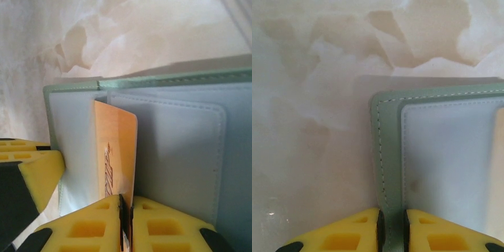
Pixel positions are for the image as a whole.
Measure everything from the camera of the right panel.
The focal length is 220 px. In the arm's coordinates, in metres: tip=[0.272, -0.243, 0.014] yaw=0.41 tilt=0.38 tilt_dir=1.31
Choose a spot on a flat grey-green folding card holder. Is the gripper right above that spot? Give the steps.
Flat grey-green folding card holder: pixel (442, 170)
Going straight down, the gripper lands at: (394, 219)
Gap right in the image ≈ 0.020 m
Gap up in the image ≈ 0.021 m
Image right, in the arm's axes = (cos(yaw), sin(yaw)) = (cos(0.41), sin(0.41)) = (0.917, 0.399)
Image up, in the arm's axes = (-sin(yaw), cos(yaw)) = (-0.399, 0.917)
Move = gap right × image right + gap up × image up = 0.020 × (0.917, 0.399) + 0.021 × (-0.399, 0.917) = (0.010, 0.027) m
Target = tip + move = (0.272, -0.243) + (0.010, 0.027) = (0.282, -0.216) m
Length of the move = √(0.010² + 0.027²) = 0.029 m
Lined up (within 0.02 m)? 0.029 ≥ 0.02, so no
